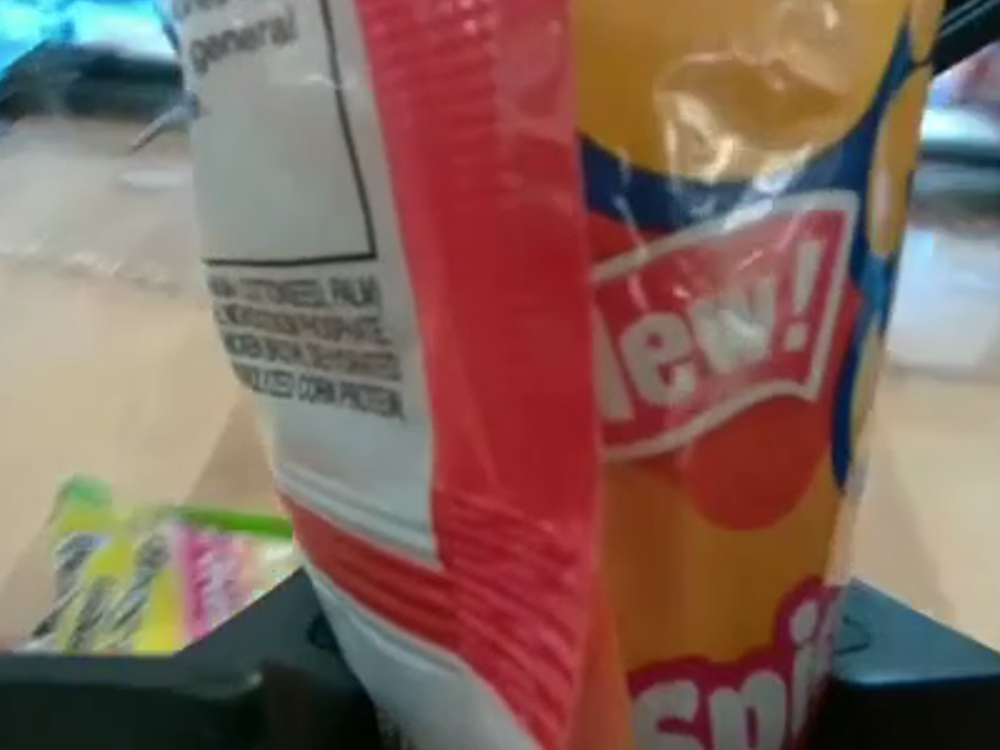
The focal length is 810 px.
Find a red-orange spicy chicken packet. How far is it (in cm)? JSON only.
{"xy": [556, 128], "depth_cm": 4.9}
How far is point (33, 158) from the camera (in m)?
0.497
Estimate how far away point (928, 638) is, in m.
0.061
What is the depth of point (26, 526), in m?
0.298
